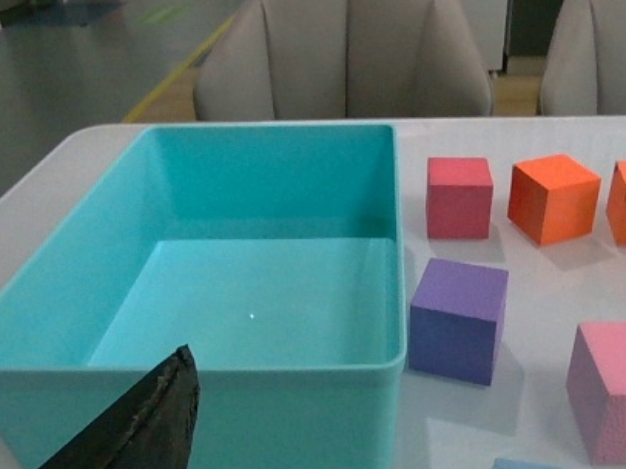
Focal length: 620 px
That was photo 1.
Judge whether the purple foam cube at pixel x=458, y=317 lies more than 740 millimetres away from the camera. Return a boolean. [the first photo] false
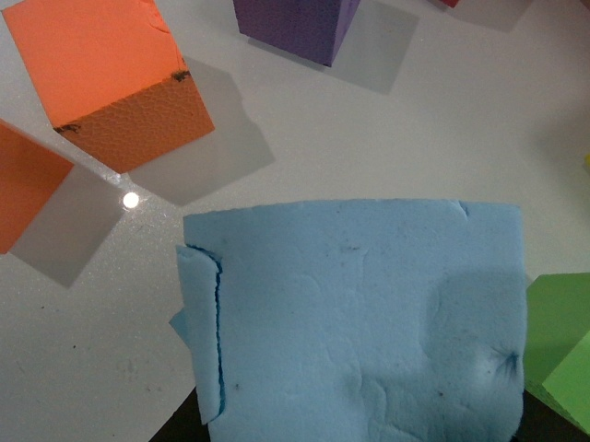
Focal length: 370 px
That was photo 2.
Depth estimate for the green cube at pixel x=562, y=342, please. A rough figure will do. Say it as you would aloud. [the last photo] one hundred thirty-seven millimetres
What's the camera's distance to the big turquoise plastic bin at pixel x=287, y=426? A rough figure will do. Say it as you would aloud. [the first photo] three hundred thirty-four millimetres
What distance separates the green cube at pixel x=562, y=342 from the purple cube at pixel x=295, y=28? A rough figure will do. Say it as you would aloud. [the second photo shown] one hundred ninety-one millimetres
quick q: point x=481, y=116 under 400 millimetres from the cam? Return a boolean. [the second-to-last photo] false
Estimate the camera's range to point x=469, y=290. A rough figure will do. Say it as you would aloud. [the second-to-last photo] four hundred nine millimetres
